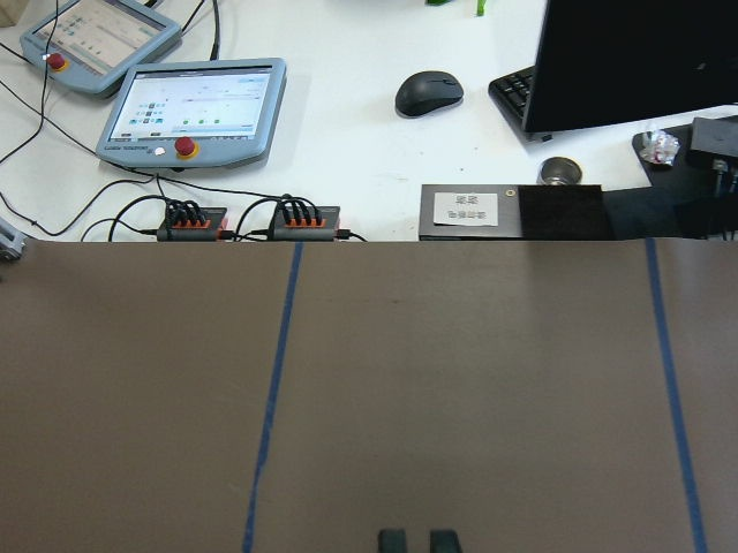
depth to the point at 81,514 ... 538 mm
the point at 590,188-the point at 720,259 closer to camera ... the point at 720,259
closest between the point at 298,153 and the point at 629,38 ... the point at 629,38
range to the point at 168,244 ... 681 mm
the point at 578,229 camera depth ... 649 mm
